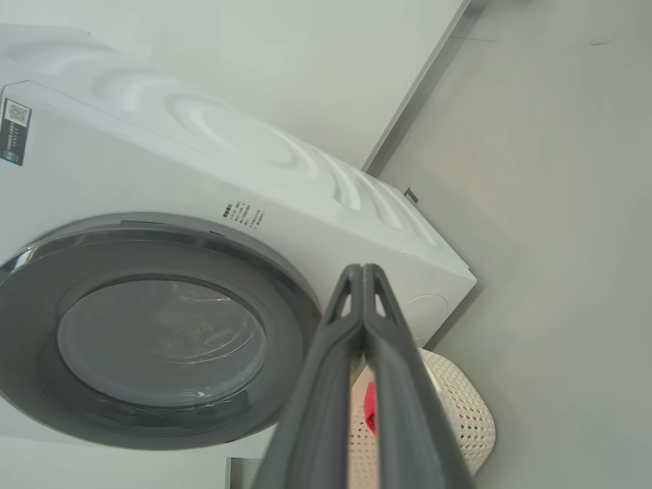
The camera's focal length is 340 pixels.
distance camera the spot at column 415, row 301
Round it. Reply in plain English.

The spot at column 415, row 301 lies at roughly 0.56 m from the camera.

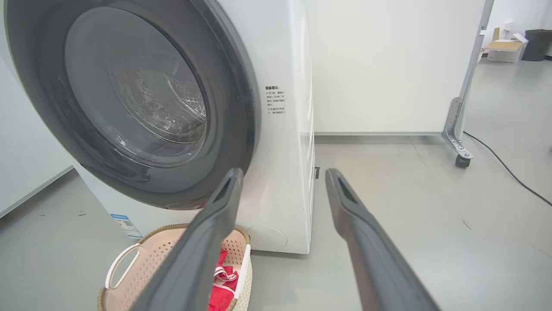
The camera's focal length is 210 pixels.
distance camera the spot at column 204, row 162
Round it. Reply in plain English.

The spot at column 204, row 162 lies at roughly 0.42 m from the camera.

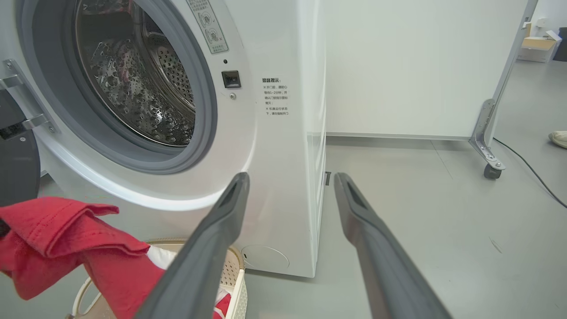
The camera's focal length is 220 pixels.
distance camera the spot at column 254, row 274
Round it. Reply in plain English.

The spot at column 254, row 274 lies at roughly 0.56 m from the camera.

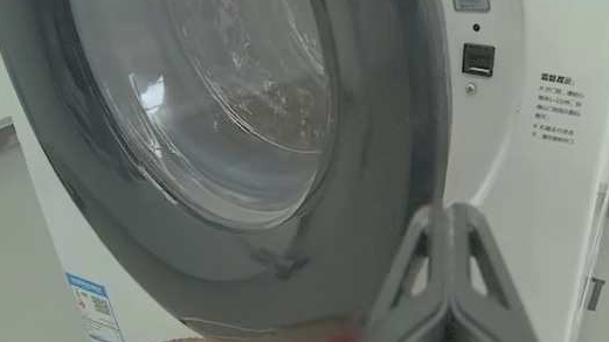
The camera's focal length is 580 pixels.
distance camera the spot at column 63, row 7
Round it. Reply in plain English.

The spot at column 63, row 7 lies at roughly 0.57 m from the camera.

